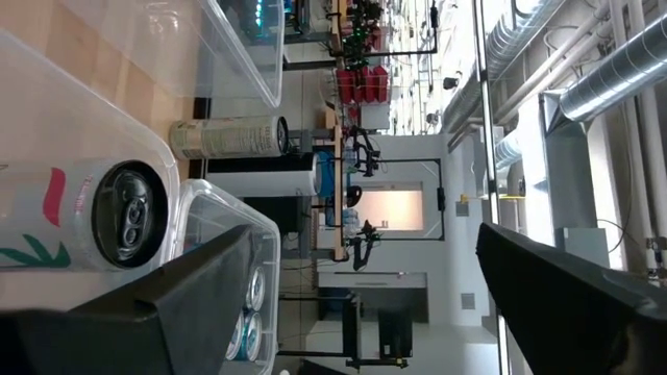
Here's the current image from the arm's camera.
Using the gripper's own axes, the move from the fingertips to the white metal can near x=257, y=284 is 10.0 cm left, 19.9 cm down and 24.2 cm forward.
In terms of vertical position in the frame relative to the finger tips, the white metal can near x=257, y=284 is further down.
